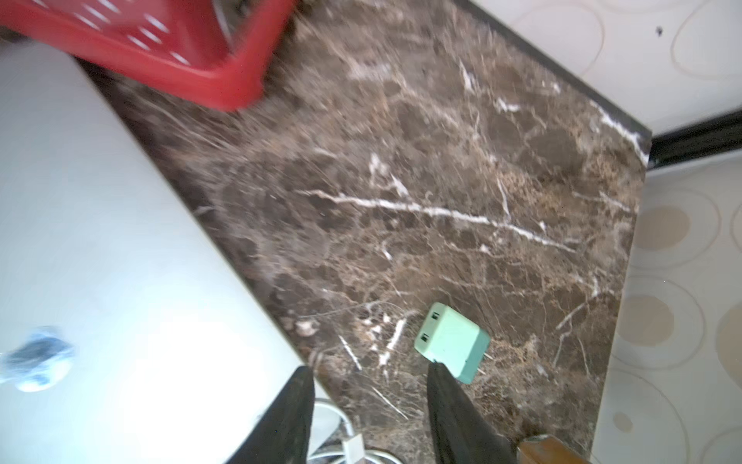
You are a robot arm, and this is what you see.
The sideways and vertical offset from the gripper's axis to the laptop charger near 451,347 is 2in to the right and 3in down.
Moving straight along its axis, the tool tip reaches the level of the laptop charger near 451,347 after 3in.
